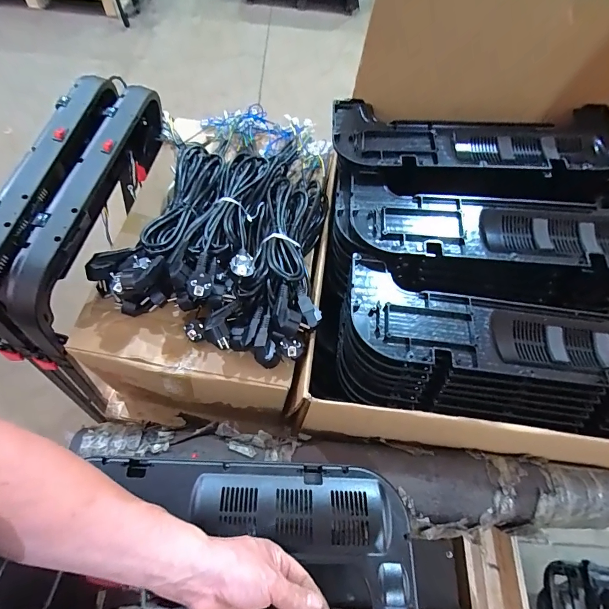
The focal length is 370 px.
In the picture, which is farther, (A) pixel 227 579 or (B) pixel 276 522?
(B) pixel 276 522

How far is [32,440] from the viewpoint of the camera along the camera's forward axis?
331mm

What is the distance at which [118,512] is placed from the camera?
0.34 metres

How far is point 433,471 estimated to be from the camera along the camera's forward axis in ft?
1.82

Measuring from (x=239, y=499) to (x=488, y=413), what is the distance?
1.201ft

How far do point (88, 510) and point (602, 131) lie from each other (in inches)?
36.10

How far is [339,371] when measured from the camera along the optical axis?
585 millimetres

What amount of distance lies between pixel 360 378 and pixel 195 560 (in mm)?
307

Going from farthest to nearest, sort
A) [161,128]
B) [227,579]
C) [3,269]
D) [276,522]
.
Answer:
1. [161,128]
2. [3,269]
3. [276,522]
4. [227,579]

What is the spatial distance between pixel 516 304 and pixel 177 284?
0.50 metres

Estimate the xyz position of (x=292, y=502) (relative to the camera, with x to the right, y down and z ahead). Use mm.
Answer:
(-16, 255, 467)

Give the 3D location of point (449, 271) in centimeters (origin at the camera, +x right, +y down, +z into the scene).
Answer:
(22.6, -5.1, 60.2)

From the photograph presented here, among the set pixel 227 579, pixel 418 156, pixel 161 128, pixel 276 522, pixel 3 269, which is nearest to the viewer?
pixel 227 579

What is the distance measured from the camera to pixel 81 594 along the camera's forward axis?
547 mm

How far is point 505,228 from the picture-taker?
613 millimetres

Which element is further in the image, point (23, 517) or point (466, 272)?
point (466, 272)

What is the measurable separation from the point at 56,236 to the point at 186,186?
222 millimetres

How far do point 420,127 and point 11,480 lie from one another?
0.73m

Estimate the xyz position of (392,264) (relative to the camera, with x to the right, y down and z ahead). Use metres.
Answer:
(0.137, -0.062, 0.600)

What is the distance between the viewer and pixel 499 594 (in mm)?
675

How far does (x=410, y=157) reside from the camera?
2.066 feet

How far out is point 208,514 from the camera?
1.457 ft

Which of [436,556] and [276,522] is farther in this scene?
[436,556]
